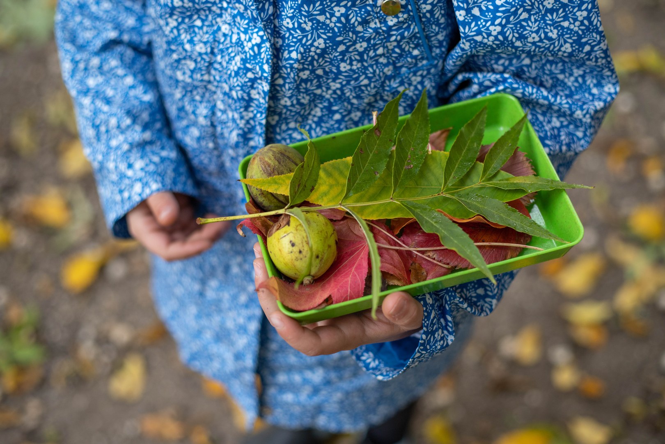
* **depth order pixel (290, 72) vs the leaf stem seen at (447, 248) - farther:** pixel (290, 72)
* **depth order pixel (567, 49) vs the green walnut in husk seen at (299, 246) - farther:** pixel (567, 49)
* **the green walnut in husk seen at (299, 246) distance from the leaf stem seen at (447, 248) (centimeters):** 9
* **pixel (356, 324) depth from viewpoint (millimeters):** 441
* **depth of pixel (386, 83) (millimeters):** 470
